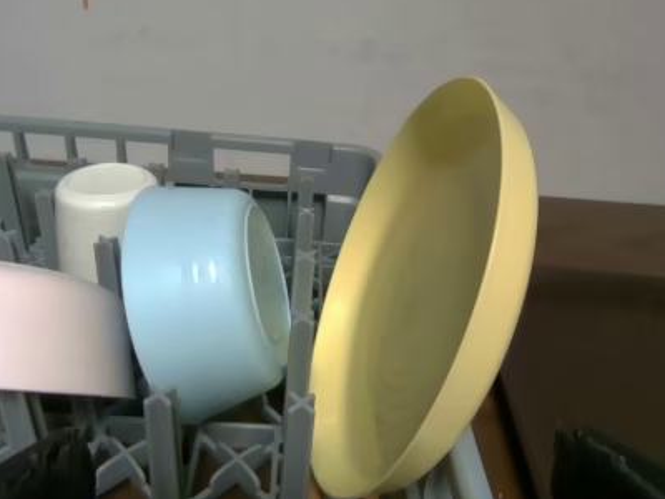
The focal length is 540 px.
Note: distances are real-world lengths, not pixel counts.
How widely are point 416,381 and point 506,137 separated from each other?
0.363 ft

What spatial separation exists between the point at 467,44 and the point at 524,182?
0.444 meters

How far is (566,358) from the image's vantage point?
0.383m

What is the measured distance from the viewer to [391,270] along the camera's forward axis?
0.306 metres

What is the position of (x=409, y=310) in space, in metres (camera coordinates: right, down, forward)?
(0.039, 0.031, 0.272)

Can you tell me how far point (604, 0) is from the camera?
54.8cm

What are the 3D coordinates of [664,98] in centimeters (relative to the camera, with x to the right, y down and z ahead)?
(36.3, -16.5, 60.0)

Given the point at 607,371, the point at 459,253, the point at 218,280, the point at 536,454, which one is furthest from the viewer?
the point at 607,371

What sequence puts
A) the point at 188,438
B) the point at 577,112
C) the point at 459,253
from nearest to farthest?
the point at 459,253
the point at 188,438
the point at 577,112

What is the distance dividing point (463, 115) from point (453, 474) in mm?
154

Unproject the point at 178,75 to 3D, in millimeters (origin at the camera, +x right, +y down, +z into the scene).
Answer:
(-160, -180, 560)

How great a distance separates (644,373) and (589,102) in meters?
0.336

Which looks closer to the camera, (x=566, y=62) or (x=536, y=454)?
(x=536, y=454)

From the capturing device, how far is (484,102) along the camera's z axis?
0.216 meters

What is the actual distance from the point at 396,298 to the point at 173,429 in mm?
137

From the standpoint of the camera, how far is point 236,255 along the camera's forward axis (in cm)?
22.7

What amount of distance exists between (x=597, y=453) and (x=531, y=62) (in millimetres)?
565

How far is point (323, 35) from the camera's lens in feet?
1.801

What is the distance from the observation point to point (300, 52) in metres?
0.556

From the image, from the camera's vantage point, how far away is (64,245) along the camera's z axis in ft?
1.002

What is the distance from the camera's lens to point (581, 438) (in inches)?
3.44

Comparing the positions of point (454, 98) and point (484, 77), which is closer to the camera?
point (454, 98)

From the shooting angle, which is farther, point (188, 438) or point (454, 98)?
point (188, 438)
